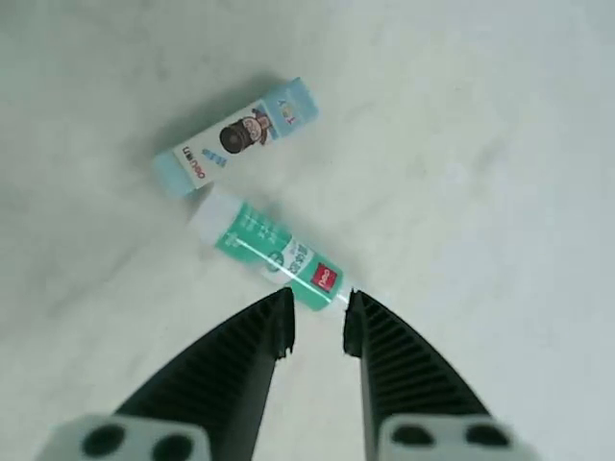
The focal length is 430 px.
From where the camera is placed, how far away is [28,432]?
175mm

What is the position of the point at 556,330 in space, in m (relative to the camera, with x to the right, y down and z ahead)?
(0.138, 0.058, 0.250)

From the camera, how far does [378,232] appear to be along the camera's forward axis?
0.206 metres

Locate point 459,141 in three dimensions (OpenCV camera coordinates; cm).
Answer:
(6.9, -4.3, 21.0)

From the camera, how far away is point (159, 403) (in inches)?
3.33

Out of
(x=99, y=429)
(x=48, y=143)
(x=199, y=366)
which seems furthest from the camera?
(x=48, y=143)

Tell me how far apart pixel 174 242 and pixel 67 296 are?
1.77 inches

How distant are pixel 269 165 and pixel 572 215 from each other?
0.170 metres

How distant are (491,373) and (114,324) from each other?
0.638 feet

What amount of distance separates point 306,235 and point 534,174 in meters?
0.127

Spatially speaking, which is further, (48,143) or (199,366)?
(48,143)

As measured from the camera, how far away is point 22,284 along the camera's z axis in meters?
0.165

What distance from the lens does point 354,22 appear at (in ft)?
0.609

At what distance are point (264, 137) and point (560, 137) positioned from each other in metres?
0.165

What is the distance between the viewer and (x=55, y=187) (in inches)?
6.41

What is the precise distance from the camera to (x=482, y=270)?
22.8 cm

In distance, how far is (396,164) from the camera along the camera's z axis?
7.98 inches

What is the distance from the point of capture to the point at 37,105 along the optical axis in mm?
157

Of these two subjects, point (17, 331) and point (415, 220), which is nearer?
point (17, 331)

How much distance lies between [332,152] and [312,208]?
27mm

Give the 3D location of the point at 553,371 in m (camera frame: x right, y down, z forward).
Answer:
(0.138, 0.082, 0.254)

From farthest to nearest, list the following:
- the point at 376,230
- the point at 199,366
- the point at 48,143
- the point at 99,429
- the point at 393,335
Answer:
the point at 376,230, the point at 48,143, the point at 393,335, the point at 199,366, the point at 99,429
